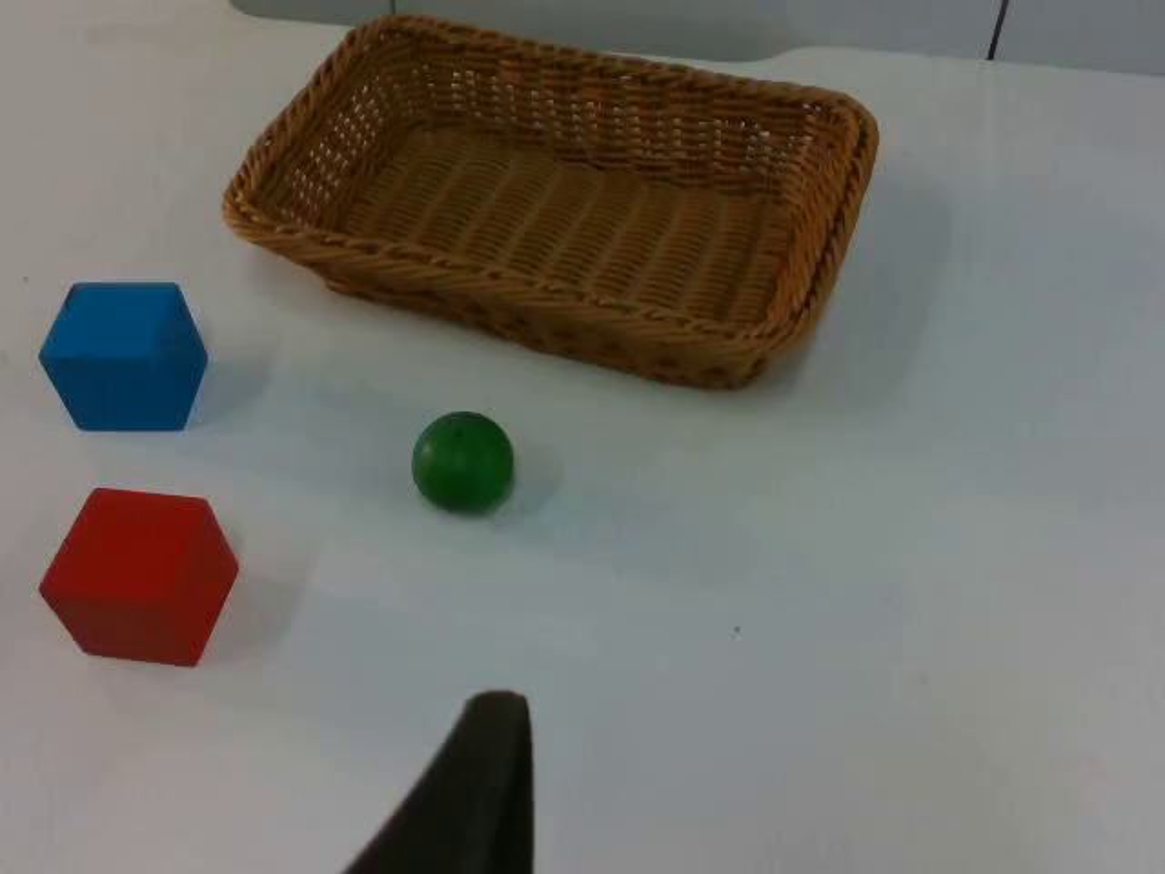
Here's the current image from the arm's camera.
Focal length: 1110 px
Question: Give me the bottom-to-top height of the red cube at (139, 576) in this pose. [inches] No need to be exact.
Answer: 2 in

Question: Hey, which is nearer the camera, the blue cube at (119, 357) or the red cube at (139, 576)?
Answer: the red cube

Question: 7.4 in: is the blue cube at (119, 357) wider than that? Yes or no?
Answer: no

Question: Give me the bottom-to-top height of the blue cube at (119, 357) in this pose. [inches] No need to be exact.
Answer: 2 in

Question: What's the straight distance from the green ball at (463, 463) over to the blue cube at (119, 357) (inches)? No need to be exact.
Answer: 6 in

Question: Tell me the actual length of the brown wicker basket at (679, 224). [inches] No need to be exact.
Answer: 12 in

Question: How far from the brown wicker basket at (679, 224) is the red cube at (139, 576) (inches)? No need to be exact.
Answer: 13 in

